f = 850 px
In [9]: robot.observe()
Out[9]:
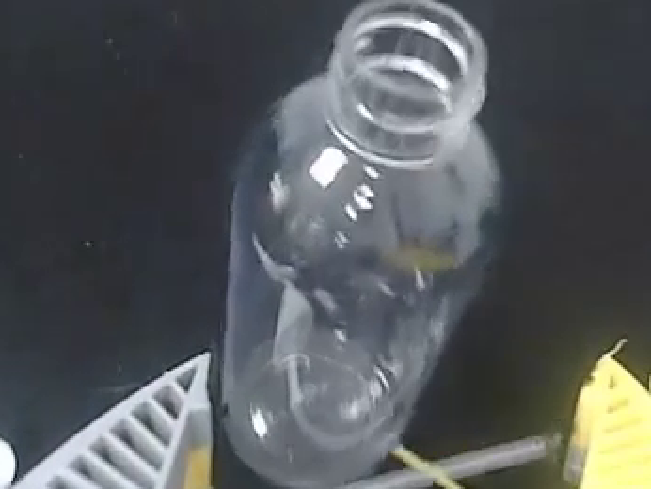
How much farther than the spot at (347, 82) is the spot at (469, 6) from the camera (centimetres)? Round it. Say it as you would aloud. twenty-one centimetres
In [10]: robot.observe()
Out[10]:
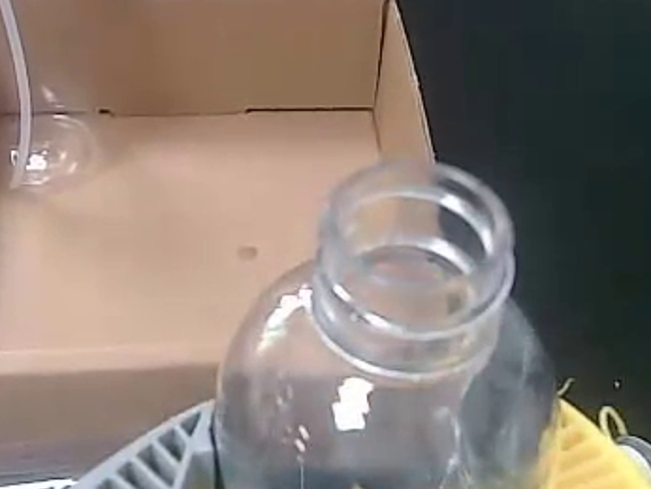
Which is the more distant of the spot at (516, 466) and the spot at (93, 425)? the spot at (93, 425)
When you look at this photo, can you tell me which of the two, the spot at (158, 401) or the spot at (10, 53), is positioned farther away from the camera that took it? the spot at (10, 53)
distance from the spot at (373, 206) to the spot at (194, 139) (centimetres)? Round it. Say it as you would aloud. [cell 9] sixteen centimetres
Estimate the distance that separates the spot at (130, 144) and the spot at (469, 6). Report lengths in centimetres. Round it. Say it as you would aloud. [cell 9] fifteen centimetres
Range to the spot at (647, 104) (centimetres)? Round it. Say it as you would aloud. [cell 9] thirty-one centimetres
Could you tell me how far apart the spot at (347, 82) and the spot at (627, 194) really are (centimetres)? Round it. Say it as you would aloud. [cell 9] eighteen centimetres
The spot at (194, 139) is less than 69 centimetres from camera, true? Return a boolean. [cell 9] true
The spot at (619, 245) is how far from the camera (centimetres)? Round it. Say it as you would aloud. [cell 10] thirty centimetres
